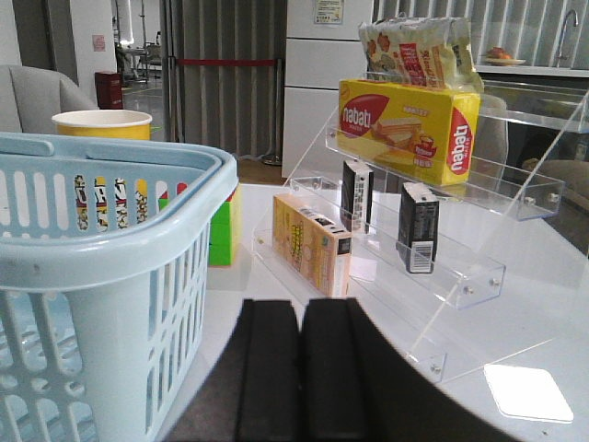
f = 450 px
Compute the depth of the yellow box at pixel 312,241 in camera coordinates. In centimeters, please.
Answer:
51.9 centimeters
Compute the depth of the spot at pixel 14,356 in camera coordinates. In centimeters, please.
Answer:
24.4 centimeters
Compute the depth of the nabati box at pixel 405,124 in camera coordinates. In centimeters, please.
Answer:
48.5 centimeters
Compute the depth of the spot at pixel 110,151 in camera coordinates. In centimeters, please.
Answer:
40.6 centimeters
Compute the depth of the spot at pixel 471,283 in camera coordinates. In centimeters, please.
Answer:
37.7 centimeters
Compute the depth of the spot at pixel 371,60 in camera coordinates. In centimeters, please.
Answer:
57.7 centimeters
